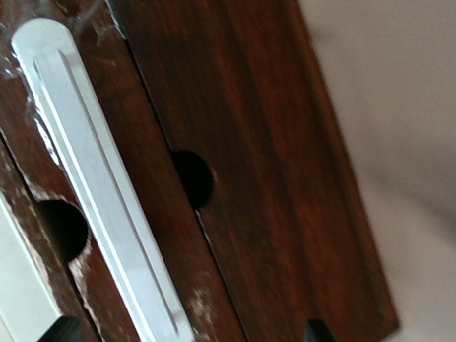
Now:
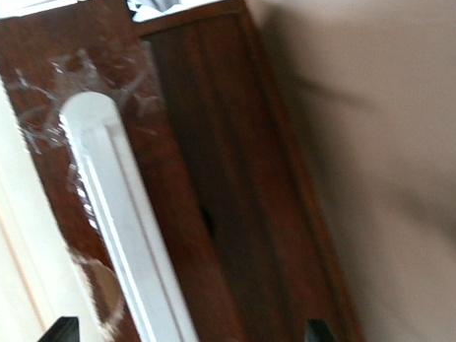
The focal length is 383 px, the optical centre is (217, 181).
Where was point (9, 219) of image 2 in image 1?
out of view
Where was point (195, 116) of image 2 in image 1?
[186, 26]
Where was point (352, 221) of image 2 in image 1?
[402, 165]
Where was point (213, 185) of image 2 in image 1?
[213, 125]
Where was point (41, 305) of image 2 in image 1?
out of view
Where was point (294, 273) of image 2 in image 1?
[319, 237]
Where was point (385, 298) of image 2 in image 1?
[445, 263]
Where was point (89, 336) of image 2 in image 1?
hidden
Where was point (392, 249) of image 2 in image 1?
out of view
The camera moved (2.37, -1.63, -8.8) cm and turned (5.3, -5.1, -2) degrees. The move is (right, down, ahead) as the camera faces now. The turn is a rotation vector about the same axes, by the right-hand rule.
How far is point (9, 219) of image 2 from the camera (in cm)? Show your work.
Match in image 1: out of view, so can't triangulate
Depth by eye ~ 29.5 cm
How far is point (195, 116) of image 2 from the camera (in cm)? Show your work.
Match in image 1: (186, 26)
Lens distortion: small
Without the rotation = (186, 26) rotated by (-5.3, 5.1, 2) degrees = (225, 66)
Parallax in y = 66 - 116 = -50 px
Pixels from centre = 66 - 181 = -115 px
Depth = (focal length * move down - pixels from centre * move ahead) / parallax = (383 * (-1.63) - (-115) * (-8.8)) / (-50) = (-624.29 - 1012) / (-50) = -1636.29 / (-50) = 32.7 cm
